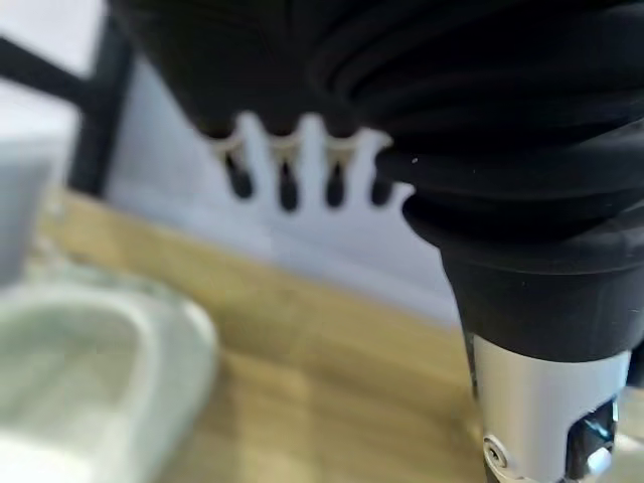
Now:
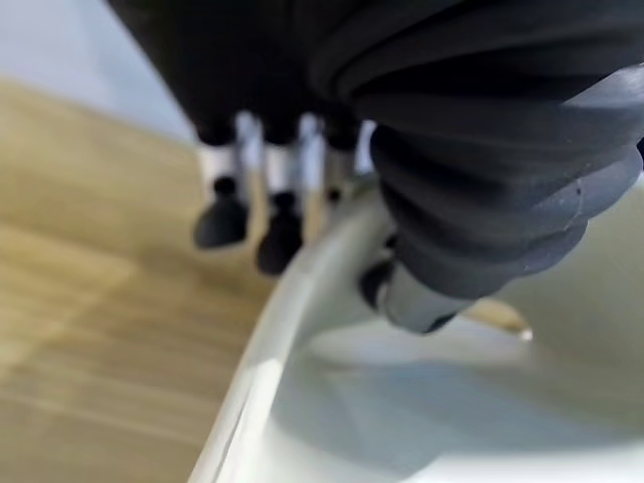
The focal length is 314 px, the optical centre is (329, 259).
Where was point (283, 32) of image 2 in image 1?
on the gripper
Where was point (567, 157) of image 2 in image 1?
on the gripper
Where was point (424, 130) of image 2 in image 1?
on the gripper
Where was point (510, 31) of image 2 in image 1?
on the gripper
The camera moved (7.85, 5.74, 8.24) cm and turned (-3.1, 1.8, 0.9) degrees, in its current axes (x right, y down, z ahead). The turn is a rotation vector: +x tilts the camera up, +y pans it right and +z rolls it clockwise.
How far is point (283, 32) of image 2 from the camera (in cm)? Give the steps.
Match in image 1: it moves with the camera, so can't triangulate
Estimated depth ≈ 7.5 cm
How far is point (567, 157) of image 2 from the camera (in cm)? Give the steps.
Match in image 1: it moves with the camera, so can't triangulate
Estimated depth ≈ 5.5 cm
